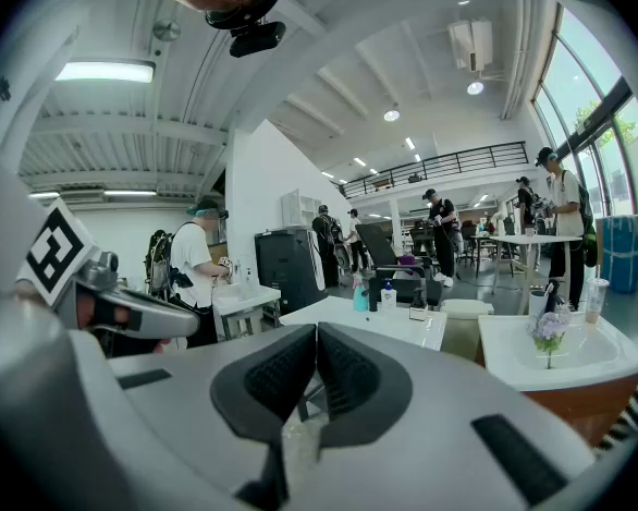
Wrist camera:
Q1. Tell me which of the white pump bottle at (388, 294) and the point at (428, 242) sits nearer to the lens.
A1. the white pump bottle at (388, 294)

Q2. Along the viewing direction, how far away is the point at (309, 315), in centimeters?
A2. 85.9 centimeters

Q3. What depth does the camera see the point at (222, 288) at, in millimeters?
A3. 1573 millimeters

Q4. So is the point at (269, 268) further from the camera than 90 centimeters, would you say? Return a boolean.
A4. true

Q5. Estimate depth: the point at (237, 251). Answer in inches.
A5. 67.8 inches

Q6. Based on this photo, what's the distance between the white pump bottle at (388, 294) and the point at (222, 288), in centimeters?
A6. 157.3 centimeters

